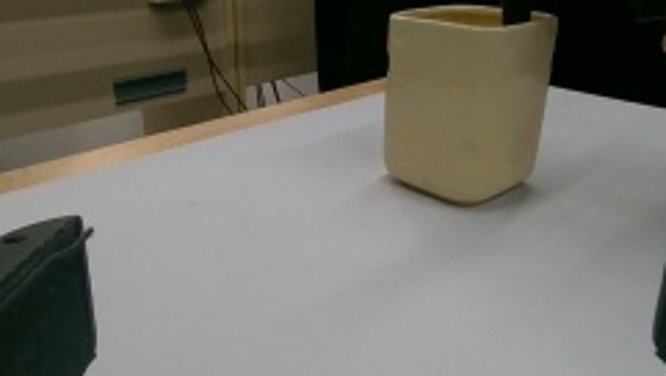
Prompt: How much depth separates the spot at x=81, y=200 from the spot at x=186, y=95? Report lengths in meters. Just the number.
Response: 1.252

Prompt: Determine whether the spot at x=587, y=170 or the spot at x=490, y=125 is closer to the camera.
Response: spot at x=490, y=125

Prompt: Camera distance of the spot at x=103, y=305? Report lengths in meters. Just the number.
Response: 0.266

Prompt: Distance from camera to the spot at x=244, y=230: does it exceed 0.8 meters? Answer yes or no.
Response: no

